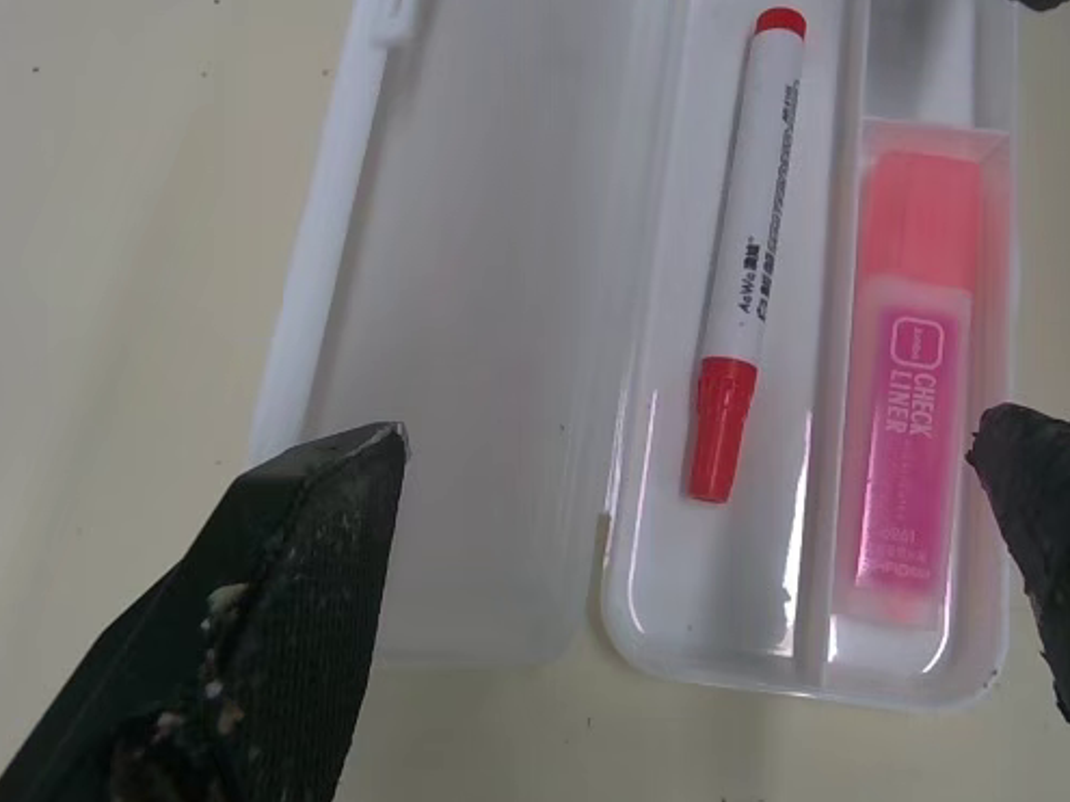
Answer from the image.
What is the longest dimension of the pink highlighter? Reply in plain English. About 11.5 cm.
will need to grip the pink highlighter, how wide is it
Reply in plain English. That'd be about 2.5 cm.
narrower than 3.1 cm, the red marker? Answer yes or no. Yes.
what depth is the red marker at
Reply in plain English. 19.4 cm, roughly.
